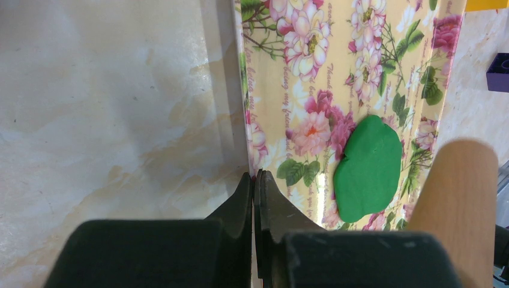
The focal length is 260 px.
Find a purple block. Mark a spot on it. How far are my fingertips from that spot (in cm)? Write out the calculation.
Where the fingertips would meet: pixel (258, 177), depth: about 14.9 cm
Purple block: pixel (497, 74), depth: about 31.7 cm
Ahead = object depth - fingertip depth = 31.7 - 14.9 = 16.8 cm
Right of the fingertips: about 29.5 cm
Down from the fingertips: about -10.5 cm
Distance = sqrt(ahead^2 + right^2 + down^2) = sqrt(16.8^2 + 29.5^2 + (-10.5)^2) = 35.5 cm
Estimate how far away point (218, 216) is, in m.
0.084
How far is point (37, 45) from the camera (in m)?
0.087
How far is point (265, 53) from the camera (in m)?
0.135
